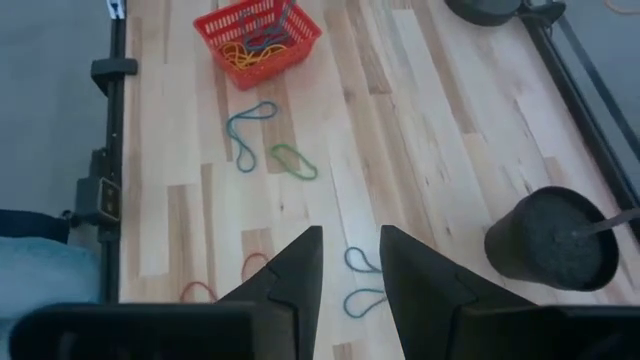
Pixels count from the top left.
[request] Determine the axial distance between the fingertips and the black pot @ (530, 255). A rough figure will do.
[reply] Approx. 216 mm.
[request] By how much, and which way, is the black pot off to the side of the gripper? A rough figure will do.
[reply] Should be 224 mm right.
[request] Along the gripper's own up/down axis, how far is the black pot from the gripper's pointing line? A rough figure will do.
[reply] About 149 mm down.
